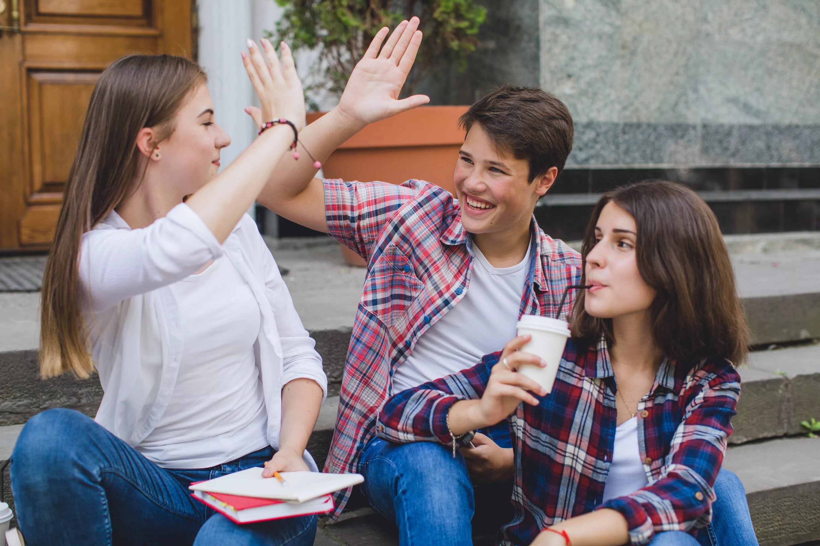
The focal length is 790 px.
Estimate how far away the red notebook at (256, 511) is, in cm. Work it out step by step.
Edge pixels: (193, 497), (333, 502)
Actual span ≈ 26.7 cm
Span in the image = √((333 − 193)² + (502 − 497)²) = 140 px
Distance = focal length × actual span ÷ span in the image = 790 × 26.7 ÷ 140 = 150.7 cm
